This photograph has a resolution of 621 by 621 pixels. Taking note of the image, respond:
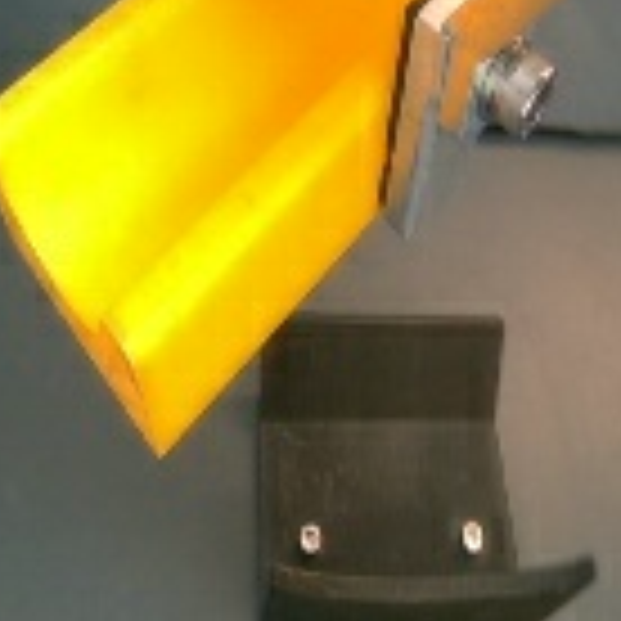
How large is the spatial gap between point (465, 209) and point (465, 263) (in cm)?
2.9

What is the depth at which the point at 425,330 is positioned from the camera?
347 mm

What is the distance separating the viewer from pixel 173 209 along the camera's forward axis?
11.7cm

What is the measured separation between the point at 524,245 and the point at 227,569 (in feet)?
0.72

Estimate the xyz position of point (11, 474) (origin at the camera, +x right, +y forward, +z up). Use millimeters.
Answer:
(-142, 331, -58)

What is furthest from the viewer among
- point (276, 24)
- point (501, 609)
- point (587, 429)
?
point (587, 429)

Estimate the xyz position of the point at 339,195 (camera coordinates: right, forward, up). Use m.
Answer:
(0.005, 0.125, 0.015)

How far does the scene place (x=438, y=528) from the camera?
33.9 cm

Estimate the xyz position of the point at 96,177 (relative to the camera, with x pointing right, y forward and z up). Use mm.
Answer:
(-36, 116, 17)

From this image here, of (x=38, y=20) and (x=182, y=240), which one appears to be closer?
(x=182, y=240)

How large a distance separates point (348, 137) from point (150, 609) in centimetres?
24.5

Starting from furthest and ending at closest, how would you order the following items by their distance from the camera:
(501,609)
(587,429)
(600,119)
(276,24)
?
(600,119) → (587,429) → (501,609) → (276,24)

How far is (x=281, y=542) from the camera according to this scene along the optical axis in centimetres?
32.8

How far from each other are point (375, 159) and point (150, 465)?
0.24 metres

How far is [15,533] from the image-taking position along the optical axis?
321 millimetres

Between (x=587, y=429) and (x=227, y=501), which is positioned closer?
(x=227, y=501)

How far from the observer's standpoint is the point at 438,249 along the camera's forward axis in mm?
409

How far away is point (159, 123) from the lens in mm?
121

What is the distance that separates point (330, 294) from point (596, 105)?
0.660 ft

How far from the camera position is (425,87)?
0.366 feet

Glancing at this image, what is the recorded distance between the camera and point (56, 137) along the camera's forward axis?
11.5cm

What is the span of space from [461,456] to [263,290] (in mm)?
256

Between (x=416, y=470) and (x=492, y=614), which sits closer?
(x=492, y=614)
